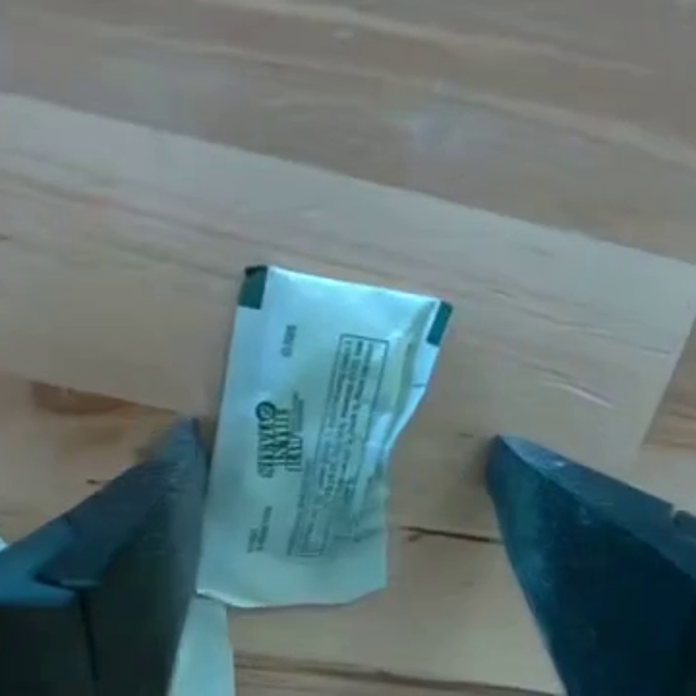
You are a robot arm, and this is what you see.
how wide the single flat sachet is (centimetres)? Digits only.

2.9

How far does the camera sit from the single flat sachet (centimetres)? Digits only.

10.0

